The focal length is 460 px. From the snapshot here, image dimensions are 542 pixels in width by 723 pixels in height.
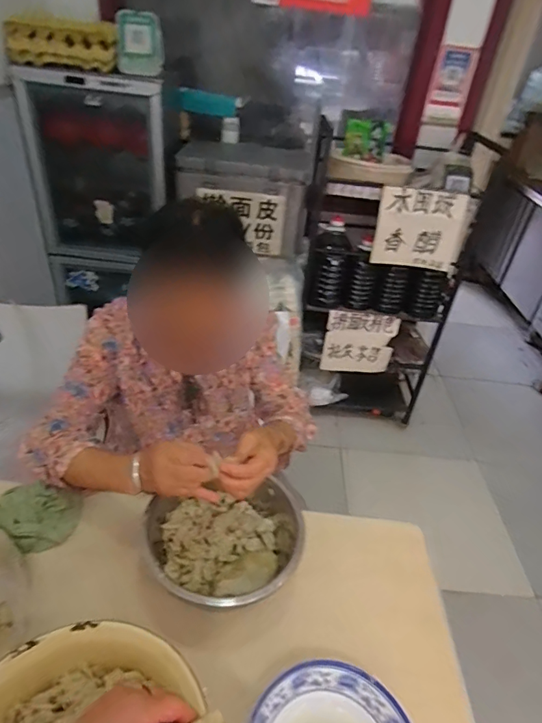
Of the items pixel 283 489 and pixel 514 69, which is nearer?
pixel 283 489

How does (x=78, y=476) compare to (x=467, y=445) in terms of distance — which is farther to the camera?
(x=467, y=445)

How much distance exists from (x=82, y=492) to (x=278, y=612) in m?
0.38

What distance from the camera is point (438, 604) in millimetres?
701

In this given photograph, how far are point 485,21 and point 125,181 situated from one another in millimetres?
1292

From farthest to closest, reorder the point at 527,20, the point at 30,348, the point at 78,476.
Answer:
the point at 527,20 → the point at 30,348 → the point at 78,476

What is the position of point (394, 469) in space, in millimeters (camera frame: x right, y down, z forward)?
(542, 473, 2007)

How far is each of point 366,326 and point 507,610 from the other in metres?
1.05

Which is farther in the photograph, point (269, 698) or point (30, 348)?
point (30, 348)

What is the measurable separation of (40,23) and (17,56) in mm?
128

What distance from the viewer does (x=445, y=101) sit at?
1594 millimetres

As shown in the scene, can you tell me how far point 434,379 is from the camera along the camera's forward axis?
8.741 feet

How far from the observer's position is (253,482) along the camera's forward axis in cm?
66.8

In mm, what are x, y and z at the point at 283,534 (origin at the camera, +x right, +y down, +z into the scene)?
(20, 287, 756)

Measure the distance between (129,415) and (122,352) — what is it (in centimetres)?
13.4

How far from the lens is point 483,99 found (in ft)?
5.22

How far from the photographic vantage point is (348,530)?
31.17 inches

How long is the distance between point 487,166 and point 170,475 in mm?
1728

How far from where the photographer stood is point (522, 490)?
2434 mm

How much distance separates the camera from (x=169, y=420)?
98.3 centimetres

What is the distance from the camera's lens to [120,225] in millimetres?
1571

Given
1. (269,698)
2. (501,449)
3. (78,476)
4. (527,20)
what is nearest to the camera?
(269,698)

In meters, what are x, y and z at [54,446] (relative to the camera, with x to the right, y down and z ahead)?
(-0.348, 0.136, 0.734)
